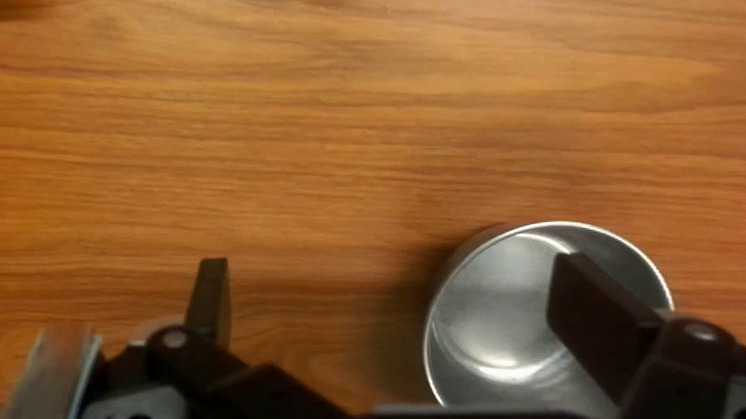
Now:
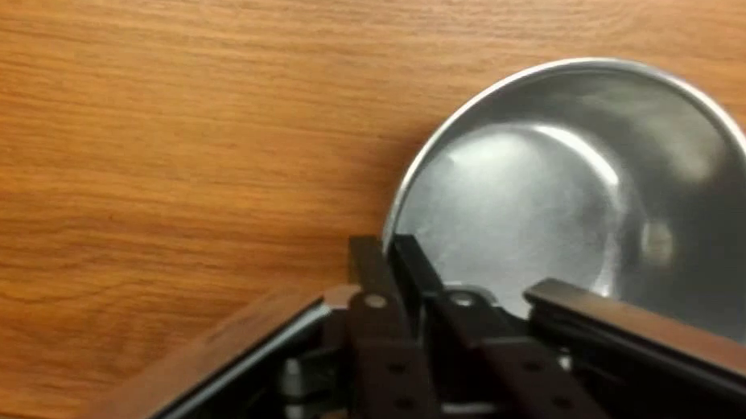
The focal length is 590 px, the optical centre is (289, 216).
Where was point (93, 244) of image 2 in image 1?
[256, 303]
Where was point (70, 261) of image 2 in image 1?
[240, 315]
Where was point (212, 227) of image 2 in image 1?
[337, 287]
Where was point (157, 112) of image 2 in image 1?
[296, 214]
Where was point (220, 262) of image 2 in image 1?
[343, 309]
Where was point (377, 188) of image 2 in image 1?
[450, 254]
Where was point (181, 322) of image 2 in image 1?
[318, 350]
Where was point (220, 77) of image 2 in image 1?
[338, 188]
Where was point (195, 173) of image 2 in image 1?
[324, 252]
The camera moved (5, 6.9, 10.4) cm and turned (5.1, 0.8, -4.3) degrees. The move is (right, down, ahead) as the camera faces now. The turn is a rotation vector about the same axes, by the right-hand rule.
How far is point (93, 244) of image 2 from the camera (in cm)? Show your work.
Same point in image 1: (256, 303)
Lens distortion: small
Corrected for the turn = (256, 303) rotated by (-5.1, -0.8, 4.3) degrees = (239, 354)
Parallax in x = 239 − 93 = 146 px
Pixels from centre = 239 − 289 = -50 px
Depth = (focal length × move right − pixels from centre × move ahead) ÷ parallax = (590 × 5 − (-50) × 10.4) ÷ 146 = (2950 − (-520)) ÷ 146 = 3470 ÷ 146 = 23.8 cm
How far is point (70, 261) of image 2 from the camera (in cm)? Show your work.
Same point in image 1: (240, 315)
Lens distortion: small
Corrected for the turn = (240, 315) rotated by (-5.1, -0.8, 4.3) degrees = (221, 366)
Parallax in x = 221 − 70 = 151 px
Pixels from centre = 221 − 289 = -68 px
Depth = (focal length × move right − pixels from centre × move ahead) ÷ parallax = (590 × 5 − (-68) × 10.4) ÷ 151 = (2950 − (-707.2)) ÷ 151 = 3657.2 ÷ 151 = 24.2 cm
